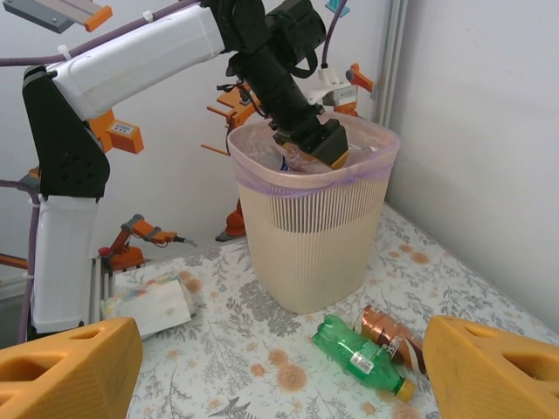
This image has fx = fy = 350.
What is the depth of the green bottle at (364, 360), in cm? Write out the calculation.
True size ≈ 5.7 cm
Edge pixels: (354, 376), (376, 345)
Size in pixels = sqrt((376 - 354)^2 + (376 - 345)^2) = 38 px
Distance from the camera = focal length * true size / size in pixels = 350 * 5.7 / 38 = 52.5 cm
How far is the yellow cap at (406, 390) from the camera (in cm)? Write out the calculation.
True size ≈ 2.9 cm
Edge pixels: (401, 400), (411, 382)
Size in pixels = sqrt((411 - 401)^2 + (400 - 382)^2) = 21 px
Distance from the camera = focal length * true size / size in pixels = 350 * 2.9 / 21 = 48.3 cm
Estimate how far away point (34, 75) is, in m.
0.329
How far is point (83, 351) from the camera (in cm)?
7.2
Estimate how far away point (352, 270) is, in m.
0.612
